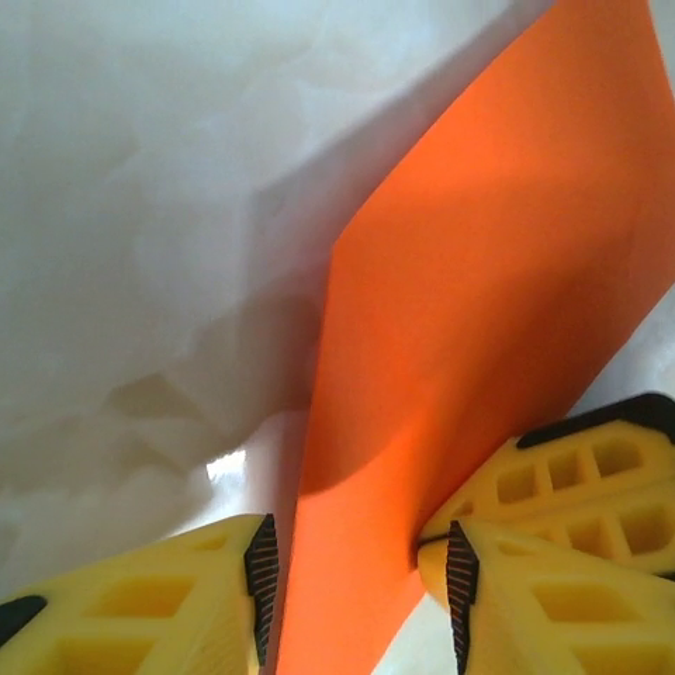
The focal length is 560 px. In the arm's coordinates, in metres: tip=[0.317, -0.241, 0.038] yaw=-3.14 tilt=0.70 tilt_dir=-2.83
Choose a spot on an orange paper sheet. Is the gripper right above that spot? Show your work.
Orange paper sheet: pixel (511, 253)
Going straight down, the gripper lands at: (302, 497)
Error right in the image ~ 0.058 m
Error up in the image ~ 0.044 m
Image right, in the arm's axes = (cos(yaw), sin(yaw)) = (cos(-3.14), sin(-3.14)) = (-1.000, -0.002)
Image up, in the arm's axes = (-sin(yaw), cos(yaw)) = (0.002, -1.000)
Move = error right * image right + error up * image up = 0.058 * (-1.000, -0.002) + 0.044 * (0.002, -1.000) = (-0.058, -0.044) m
Goal = tip + move = (0.317, -0.241) + (-0.058, -0.044) = (0.259, -0.285) m
Length of the move = sqrt((-0.058)**2 + (-0.044)**2) = 0.073 m
Lined up (within 0.02 m)? 0.073 >= 0.02, so no
